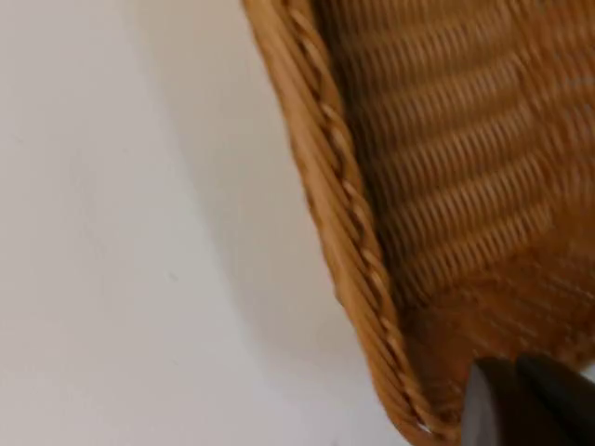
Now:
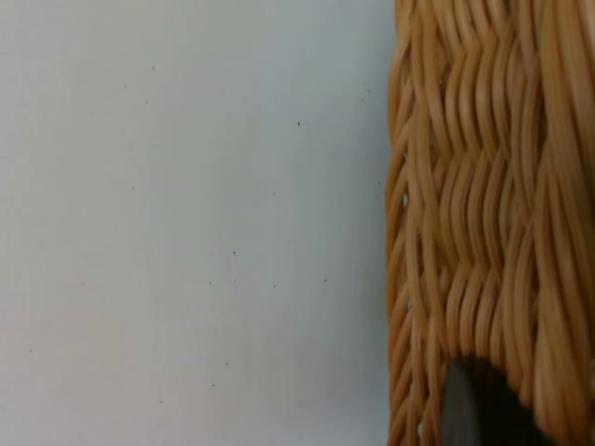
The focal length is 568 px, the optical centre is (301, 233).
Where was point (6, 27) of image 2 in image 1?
out of view
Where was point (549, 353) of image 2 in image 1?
moved
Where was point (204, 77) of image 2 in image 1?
out of view
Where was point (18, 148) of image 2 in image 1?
out of view
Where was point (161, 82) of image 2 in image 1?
out of view
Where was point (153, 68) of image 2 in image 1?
out of view
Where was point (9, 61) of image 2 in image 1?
out of view
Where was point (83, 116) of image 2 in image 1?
out of view
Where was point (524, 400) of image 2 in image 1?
on the gripper
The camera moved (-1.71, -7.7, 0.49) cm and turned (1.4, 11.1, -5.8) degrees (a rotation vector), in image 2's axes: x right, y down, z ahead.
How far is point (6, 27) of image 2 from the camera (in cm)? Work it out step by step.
Same point in image 1: out of view, so can't triangulate
Depth by eye ~ 18.5 cm
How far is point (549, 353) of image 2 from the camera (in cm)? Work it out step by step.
Same point in image 1: it moved, so can't triangulate
Depth by eye ~ 9.4 cm
